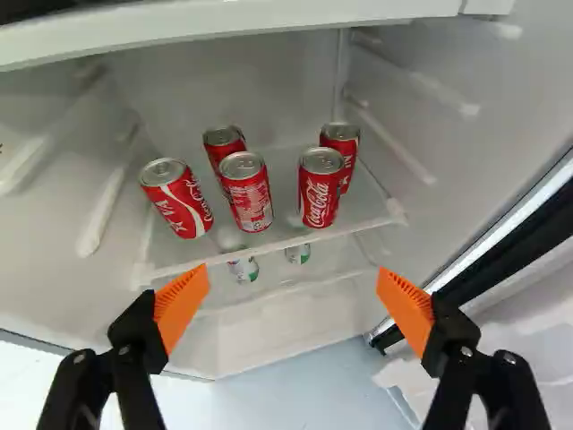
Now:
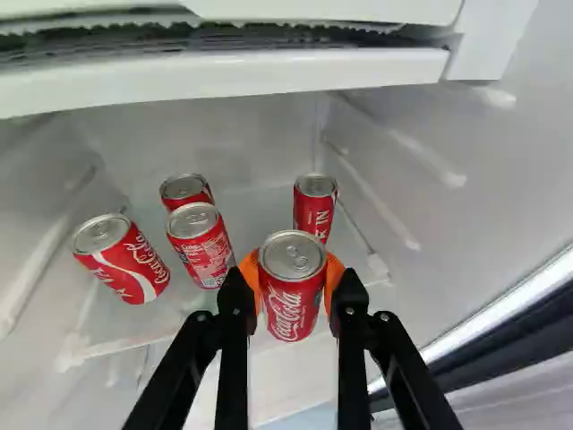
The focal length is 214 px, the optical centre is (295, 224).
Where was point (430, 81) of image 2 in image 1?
[449, 14]
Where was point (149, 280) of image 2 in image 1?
[200, 217]
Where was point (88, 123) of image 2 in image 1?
[128, 82]
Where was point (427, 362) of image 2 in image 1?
[436, 287]
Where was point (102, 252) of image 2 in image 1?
[168, 185]
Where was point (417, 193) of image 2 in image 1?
[435, 130]
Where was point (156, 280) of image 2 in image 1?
[205, 218]
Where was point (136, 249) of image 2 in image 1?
[192, 186]
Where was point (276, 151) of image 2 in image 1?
[297, 108]
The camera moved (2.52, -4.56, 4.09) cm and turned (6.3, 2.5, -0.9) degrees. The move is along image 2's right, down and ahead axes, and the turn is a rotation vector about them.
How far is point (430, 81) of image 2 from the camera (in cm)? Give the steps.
In image 1: (449, 14)
Lens distortion: too large to triangulate
Estimated depth ≈ 12.6 cm
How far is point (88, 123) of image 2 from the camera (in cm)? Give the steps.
In image 1: (128, 82)
Lens distortion: too large to triangulate
Estimated depth ≈ 30.4 cm
